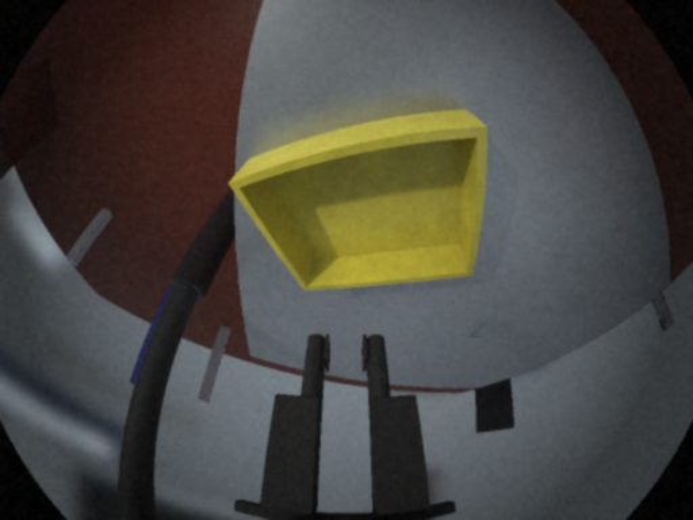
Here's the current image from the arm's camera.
1. Camera distance of the tray near (372, 201), in centimetres?
23.6
2. Camera distance of pixel (536, 215), in centimetres?
21.6
3. Camera distance of pixel (91, 214), in centimetres?
119.0
4. Camera distance of pixel (524, 302), in centimetres?
35.8
5. Camera distance of pixel (353, 81), in centimetres?
14.9
6. Camera distance of pixel (125, 172), in centimetres?
89.3
